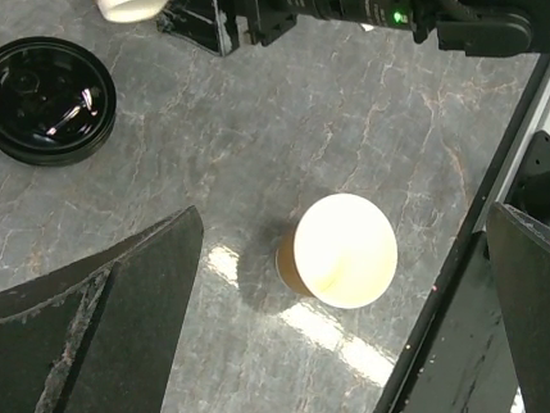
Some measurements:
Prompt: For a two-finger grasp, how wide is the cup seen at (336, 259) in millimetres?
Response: 87 mm

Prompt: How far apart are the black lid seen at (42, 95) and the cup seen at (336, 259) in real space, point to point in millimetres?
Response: 280 mm

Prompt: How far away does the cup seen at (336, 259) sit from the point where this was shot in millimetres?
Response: 477 mm

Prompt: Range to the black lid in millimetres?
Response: 374 mm

